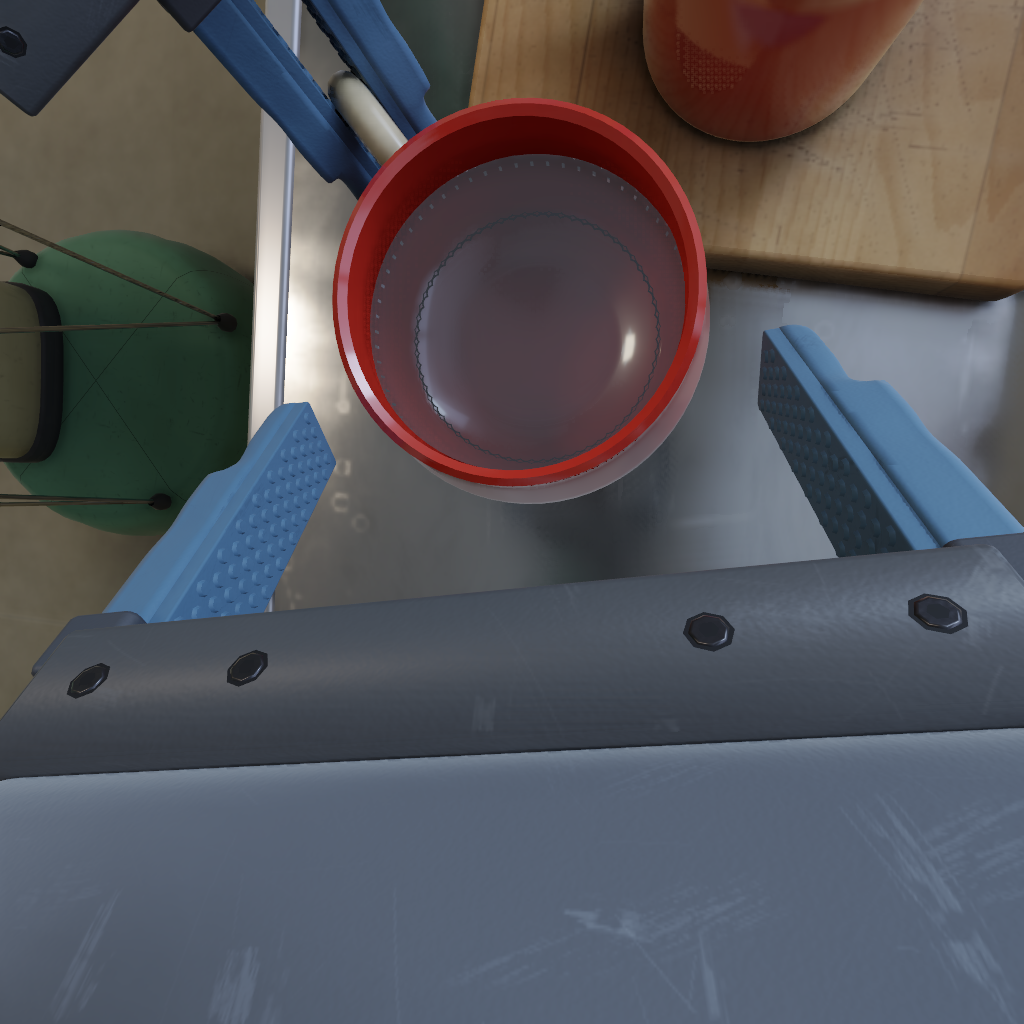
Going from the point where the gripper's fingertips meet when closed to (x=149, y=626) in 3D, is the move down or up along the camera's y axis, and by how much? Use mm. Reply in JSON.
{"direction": "down", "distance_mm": 42}

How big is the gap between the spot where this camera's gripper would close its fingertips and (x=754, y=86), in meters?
0.159

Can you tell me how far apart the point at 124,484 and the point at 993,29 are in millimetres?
1130

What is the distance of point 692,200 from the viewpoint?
0.255 m

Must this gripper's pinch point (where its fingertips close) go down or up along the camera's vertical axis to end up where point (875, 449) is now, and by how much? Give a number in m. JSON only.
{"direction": "down", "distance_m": 0.018}

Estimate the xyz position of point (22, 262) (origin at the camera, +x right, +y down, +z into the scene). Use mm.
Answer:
(-795, -405, 964)

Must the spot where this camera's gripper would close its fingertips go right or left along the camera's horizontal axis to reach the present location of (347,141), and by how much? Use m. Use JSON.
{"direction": "left", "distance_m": 0.050}

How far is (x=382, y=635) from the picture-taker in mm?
67

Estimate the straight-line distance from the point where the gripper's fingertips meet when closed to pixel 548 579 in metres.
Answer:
0.161

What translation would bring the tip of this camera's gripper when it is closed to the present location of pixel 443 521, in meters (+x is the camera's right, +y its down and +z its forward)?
(-0.039, 0.033, 0.155)

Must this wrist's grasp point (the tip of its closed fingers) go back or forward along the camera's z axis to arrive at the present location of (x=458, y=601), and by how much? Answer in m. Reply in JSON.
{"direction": "back", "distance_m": 0.081}

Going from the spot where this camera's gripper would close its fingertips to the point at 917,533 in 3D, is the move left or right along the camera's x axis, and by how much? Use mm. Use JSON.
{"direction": "right", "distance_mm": 51}

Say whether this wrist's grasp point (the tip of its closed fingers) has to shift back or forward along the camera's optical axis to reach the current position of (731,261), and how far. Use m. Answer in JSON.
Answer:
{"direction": "forward", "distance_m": 0.111}

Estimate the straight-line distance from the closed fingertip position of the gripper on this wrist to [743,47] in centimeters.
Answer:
14.9

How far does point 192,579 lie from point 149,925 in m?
0.067

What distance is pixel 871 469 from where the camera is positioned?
0.302 feet

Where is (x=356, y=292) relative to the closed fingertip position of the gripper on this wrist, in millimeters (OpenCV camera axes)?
(-45, -30, 6)

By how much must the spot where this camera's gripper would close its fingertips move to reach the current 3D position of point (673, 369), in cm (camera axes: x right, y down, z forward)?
(3.4, -0.6, -1.1)

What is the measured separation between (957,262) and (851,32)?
0.106 metres

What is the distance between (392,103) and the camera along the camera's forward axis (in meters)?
0.162
